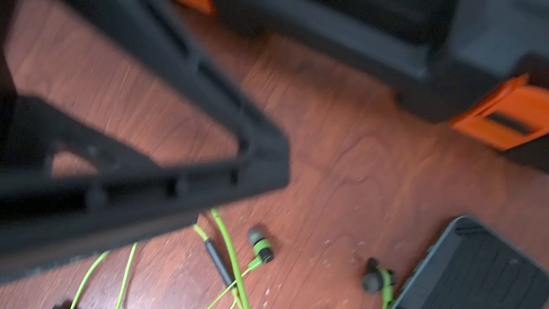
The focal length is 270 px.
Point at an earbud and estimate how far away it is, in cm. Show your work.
Position in the image: (261, 245)
Edge pixels: (252, 228), (269, 261)
Apparent span = sqrt((269 - 252)**2 + (261 - 228)**2) = 37 px
True span ~ 2.5 cm
Depth = focal length * true span / apparent span = 270 * 2.5 / 37 = 18.2 cm
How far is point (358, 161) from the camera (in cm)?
20.0
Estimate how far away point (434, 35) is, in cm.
14.9
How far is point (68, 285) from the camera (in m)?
0.20
